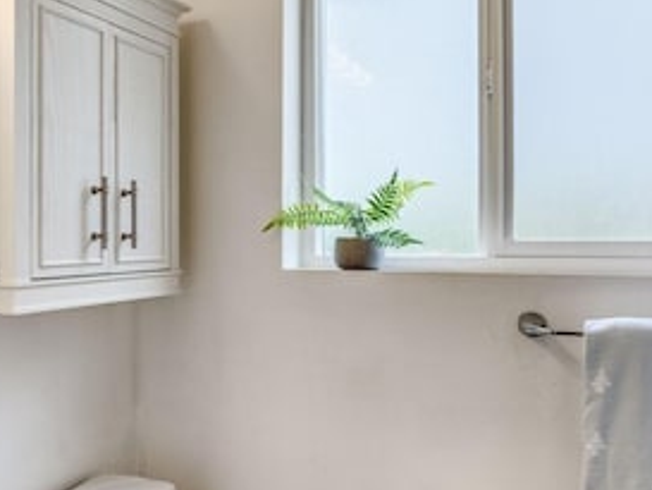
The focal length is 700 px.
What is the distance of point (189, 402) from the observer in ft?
6.16

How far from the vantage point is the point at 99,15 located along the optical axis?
1469mm

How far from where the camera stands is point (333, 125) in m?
1.89

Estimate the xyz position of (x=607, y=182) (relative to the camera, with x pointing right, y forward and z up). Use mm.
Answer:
(591, 1671, 133)

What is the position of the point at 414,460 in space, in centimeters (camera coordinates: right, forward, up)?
(19, 168, -50)

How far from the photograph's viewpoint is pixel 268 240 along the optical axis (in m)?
1.80

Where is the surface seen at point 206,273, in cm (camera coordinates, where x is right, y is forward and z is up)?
(-33, 186, -8)

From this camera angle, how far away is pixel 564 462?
1.59m

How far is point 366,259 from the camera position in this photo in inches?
64.7

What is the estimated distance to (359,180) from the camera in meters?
1.86

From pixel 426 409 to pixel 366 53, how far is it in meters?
0.90

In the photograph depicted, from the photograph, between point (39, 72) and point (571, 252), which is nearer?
point (39, 72)

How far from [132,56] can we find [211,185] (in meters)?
0.41

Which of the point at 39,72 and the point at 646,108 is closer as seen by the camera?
the point at 39,72

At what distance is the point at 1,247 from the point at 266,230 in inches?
27.0

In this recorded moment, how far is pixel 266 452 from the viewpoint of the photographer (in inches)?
71.1

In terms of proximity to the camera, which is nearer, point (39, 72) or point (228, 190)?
point (39, 72)

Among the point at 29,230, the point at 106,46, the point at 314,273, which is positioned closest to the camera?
the point at 29,230

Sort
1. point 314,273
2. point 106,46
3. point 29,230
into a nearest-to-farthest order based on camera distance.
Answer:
point 29,230 → point 106,46 → point 314,273

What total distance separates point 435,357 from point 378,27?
2.76ft

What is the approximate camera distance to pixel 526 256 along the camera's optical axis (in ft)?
5.63

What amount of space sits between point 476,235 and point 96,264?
2.93ft

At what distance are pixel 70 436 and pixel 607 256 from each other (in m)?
1.31
